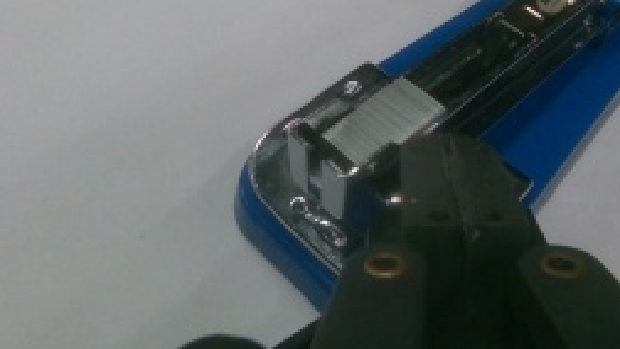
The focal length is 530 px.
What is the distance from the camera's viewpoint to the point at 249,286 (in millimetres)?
120

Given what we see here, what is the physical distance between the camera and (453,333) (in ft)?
0.243

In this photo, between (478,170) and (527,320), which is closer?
(527,320)

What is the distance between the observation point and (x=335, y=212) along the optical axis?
0.090 metres

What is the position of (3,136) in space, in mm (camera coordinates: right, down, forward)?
(-76, -10, 145)

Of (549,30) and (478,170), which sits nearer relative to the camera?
(478,170)

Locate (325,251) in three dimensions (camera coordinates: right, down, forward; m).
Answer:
(0.003, 0.015, 0.105)

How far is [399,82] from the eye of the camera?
97mm

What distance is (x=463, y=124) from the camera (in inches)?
4.14

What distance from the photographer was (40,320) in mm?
118

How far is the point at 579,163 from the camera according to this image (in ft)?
0.441

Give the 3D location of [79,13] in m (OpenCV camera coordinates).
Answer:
(-0.069, -0.049, 0.171)

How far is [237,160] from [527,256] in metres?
0.086

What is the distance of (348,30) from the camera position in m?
0.165

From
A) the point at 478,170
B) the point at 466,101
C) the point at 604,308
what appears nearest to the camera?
the point at 604,308

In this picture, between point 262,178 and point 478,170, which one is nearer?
point 478,170

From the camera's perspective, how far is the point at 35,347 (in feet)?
0.375

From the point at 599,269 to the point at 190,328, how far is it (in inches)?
3.21

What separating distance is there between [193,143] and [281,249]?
4.2 centimetres

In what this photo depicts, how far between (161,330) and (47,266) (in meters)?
0.030

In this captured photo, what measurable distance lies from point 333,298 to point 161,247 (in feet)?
0.232

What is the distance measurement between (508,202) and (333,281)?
1.76 inches

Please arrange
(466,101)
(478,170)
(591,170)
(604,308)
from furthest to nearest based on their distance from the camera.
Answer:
(591,170)
(466,101)
(478,170)
(604,308)
